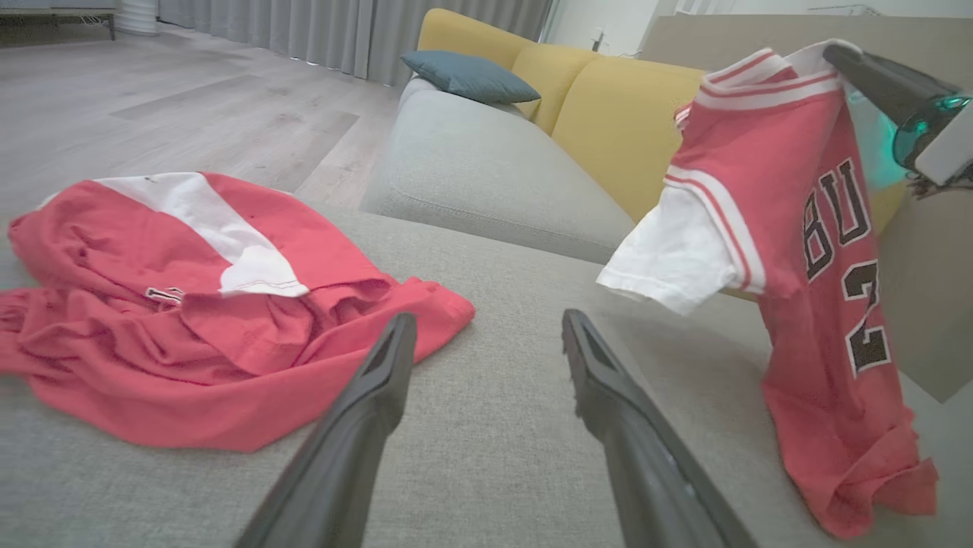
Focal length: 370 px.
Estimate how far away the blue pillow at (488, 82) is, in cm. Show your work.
Actual size: about 65.1 cm
Edges: (402, 55), (539, 98)
Size in the image = sqrt((539 - 402)^2 + (98 - 55)^2) = 144 px
Depth = focal length * actual size / size in the image = 370 * 65.1 / 144 = 167.3 cm
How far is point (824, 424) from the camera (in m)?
0.276
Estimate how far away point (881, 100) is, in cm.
22.3
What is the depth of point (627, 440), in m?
0.067
